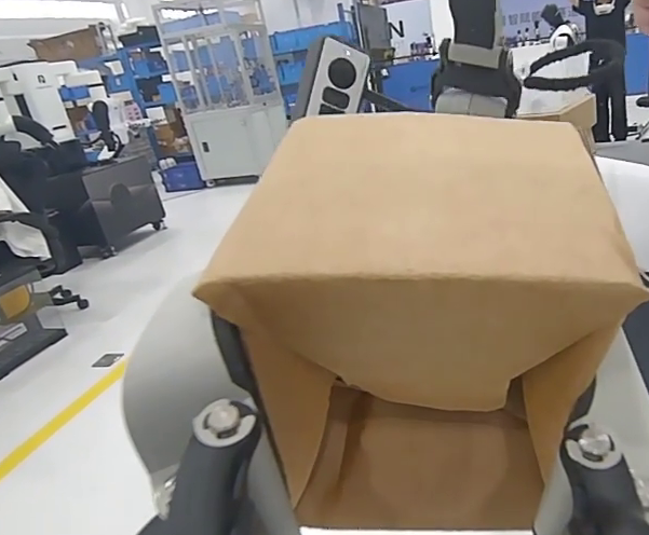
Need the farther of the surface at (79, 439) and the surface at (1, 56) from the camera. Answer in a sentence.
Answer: The farther one is the surface at (1, 56).
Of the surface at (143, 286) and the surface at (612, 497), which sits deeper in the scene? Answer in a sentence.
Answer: It would be the surface at (143, 286).
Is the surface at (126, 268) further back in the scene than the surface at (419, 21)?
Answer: no
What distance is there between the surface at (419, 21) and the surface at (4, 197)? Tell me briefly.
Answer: Close to 5.81 meters.
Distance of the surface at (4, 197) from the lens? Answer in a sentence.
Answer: It's 2.99 meters away.
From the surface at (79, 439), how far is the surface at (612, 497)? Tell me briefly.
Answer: Close to 2.31 meters.
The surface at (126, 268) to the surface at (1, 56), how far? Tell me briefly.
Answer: Estimated: 4.32 meters.
